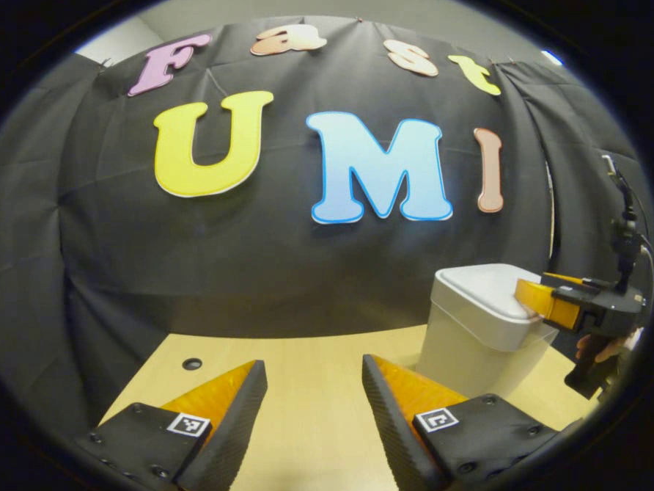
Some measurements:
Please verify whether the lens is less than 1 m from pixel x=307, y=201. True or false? True.
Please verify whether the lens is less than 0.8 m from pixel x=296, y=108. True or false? True.
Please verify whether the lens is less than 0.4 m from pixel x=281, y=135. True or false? False.
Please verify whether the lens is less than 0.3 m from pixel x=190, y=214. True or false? False.
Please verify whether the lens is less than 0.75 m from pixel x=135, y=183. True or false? True.
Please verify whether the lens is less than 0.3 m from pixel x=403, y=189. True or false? False.
